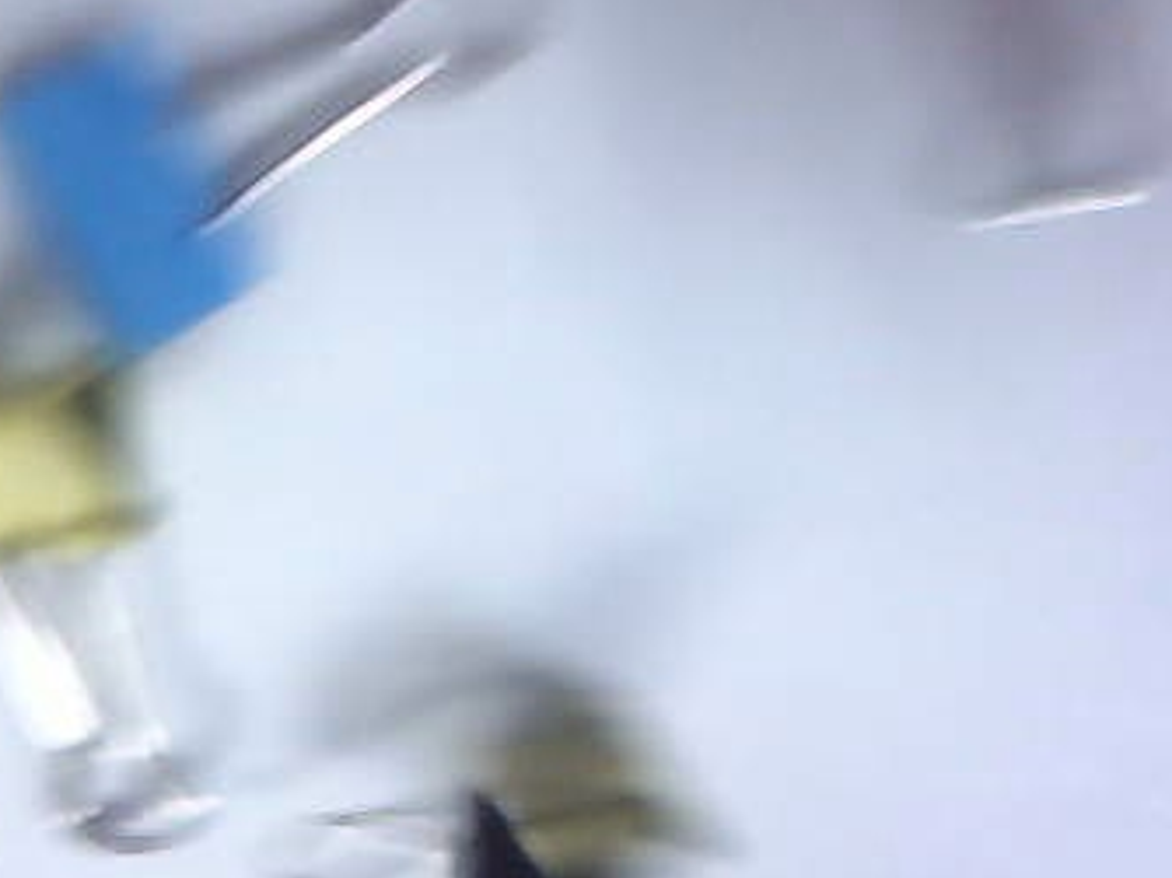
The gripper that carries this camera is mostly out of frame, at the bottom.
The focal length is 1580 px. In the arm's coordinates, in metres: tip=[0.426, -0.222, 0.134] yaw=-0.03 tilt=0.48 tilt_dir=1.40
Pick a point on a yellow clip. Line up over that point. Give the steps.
Yellow clip: at (8, 466)
Going straight down, the gripper lands at: (224, 617)
Gap right in the image ~ -0.017 m
Gap up in the image ~ 0.018 m
Image right, in the arm's axes = (cos(yaw), sin(yaw)) = (cos(-0.03), sin(-0.03)) = (1.000, -0.030)
Image up, in the arm's axes = (-sin(yaw), cos(yaw)) = (0.030, 1.000)
Move = gap right * image right + gap up * image up = -0.017 * (1.000, -0.030) + 0.018 * (0.030, 1.000) = (-0.016, 0.019) m
New position = tip + move = (0.426, -0.222) + (-0.016, 0.019) = (0.410, -0.203) m
Distance to move = sqrt((-0.016)**2 + 0.019**2) = 0.025 m
Lined up before moving (within 0.02 m)? 0.025 >= 0.02, so no
